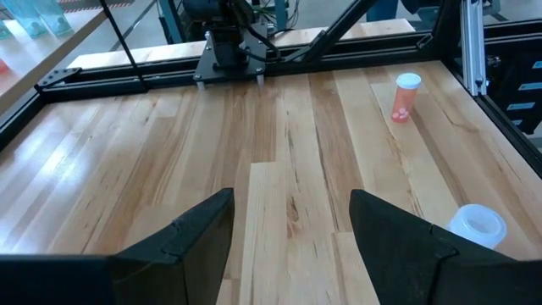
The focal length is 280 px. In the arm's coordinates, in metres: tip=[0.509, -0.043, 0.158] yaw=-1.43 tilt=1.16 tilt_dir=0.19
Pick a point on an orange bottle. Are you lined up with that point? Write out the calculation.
Orange bottle: at (409, 80)
Spot straight below the gripper: below the image
Gap right in the image: about 0.151 m
Gap up in the image: about 0.250 m
Image right, in the arm's axes = (cos(yaw), sin(yaw)) = (cos(-1.43), sin(-1.43)) = (0.140, -0.990)
Image up, in the arm's axes = (-sin(yaw), cos(yaw)) = (0.990, 0.140)
Move = gap right * image right + gap up * image up = 0.151 * (0.140, -0.990) + 0.250 * (0.990, 0.140) = (0.269, -0.114) m
Goal = tip + move = (0.509, -0.043) + (0.269, -0.114) = (0.778, -0.157) m
Distance to move = sqrt(0.269^2 + (-0.114)^2) = 0.292 m
Lined up (within 0.02 m)? 0.292 >= 0.02, so no
